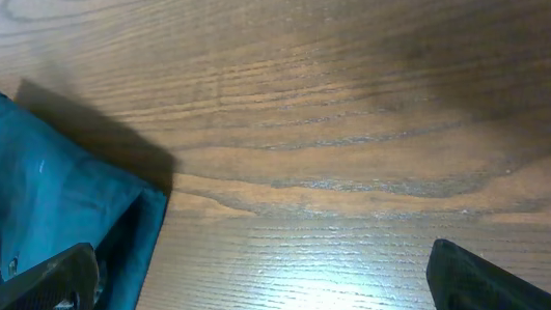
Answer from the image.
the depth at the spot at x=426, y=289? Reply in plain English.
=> Along the camera's viewing axis, the spot at x=426, y=289 is 7.7 inches out.
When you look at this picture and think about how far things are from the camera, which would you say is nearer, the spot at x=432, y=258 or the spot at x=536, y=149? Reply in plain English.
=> Looking at the spot at x=432, y=258 and the spot at x=536, y=149, the camera sits closer to the spot at x=432, y=258.
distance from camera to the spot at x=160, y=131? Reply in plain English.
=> From the lens, the spot at x=160, y=131 is about 11.2 inches away.
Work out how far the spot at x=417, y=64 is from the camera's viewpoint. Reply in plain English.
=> The camera sees the spot at x=417, y=64 at a depth of 8.0 inches.
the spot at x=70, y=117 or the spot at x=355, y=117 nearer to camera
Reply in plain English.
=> Looking at the spot at x=70, y=117 and the spot at x=355, y=117, what sits nearer the lens is the spot at x=355, y=117.
